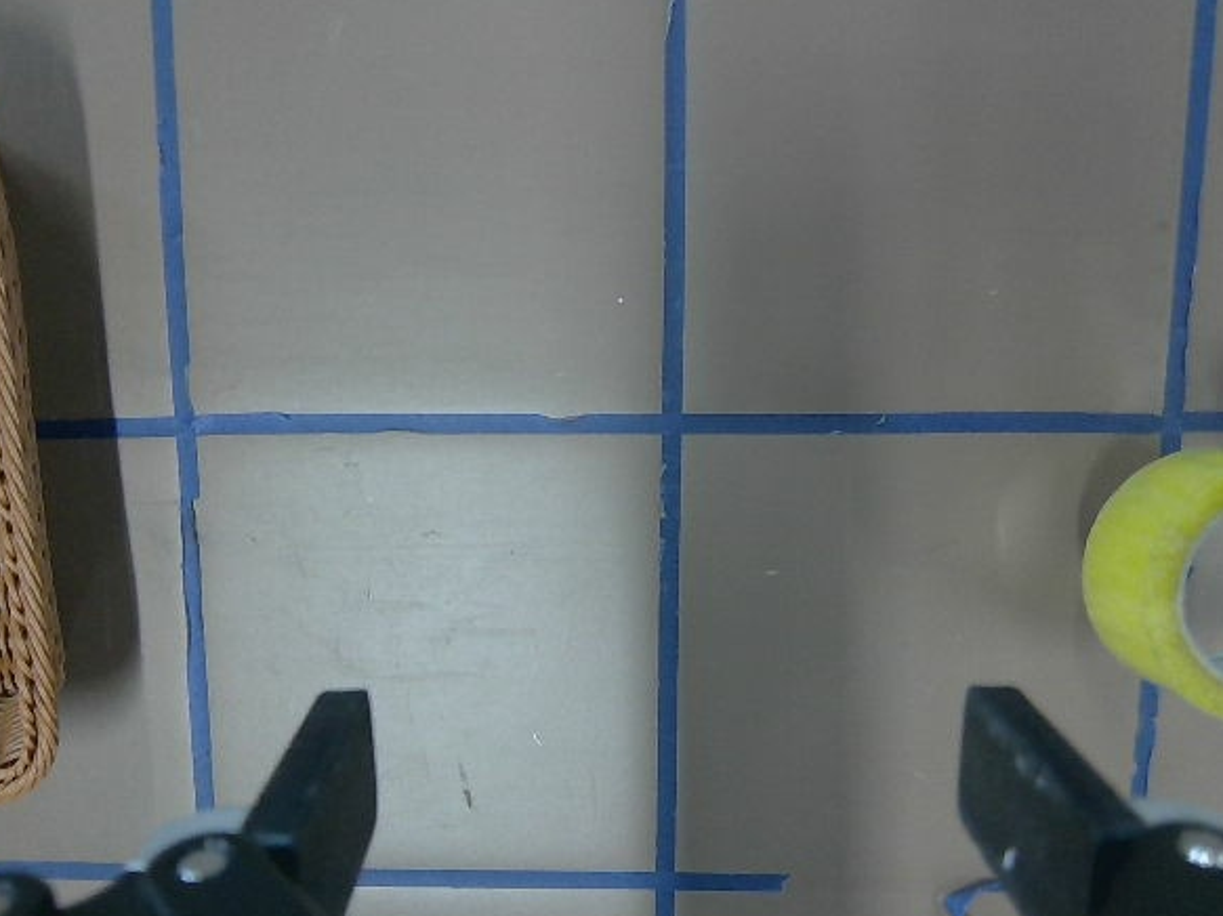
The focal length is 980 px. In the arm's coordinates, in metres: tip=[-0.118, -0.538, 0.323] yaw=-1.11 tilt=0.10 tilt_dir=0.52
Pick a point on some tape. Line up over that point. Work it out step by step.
Tape: pixel (1154, 519)
Spot straight below the gripper: (638, 480)
Gap right in the picture ≈ 0.225 m
Gap up in the picture ≈ -0.015 m
Picture right, in the arm's axes = (cos(yaw), sin(yaw)) = (cos(-1.11), sin(-1.11)) = (0.445, -0.896)
Picture up, in the arm's axes = (-sin(yaw), cos(yaw)) = (0.896, 0.445)
Move = gap right · picture right + gap up · picture up = 0.225 · (0.445, -0.896) + (-0.015) · (0.896, 0.445) = (0.087, -0.208) m
New position = tip + move = (-0.118, -0.538) + (0.087, -0.208) = (-0.031, -0.746) m
Distance to move = √(0.087² + (-0.208)²) = 0.225 m
Lined up already (within 0.02 m)? 0.225 ≥ 0.02, so no
